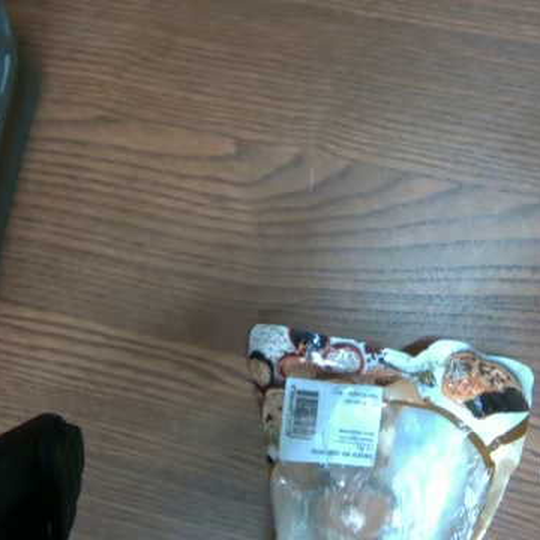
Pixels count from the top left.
Q1. Which direction, left or right as seen in the image, should the packet at (393, 426) be nudged to get it closer to the barcode?
A1. left

Q2. To swap the packet at (393, 426) and the barcode, which way should someone at the camera slide the barcode, left or right?
A2. right

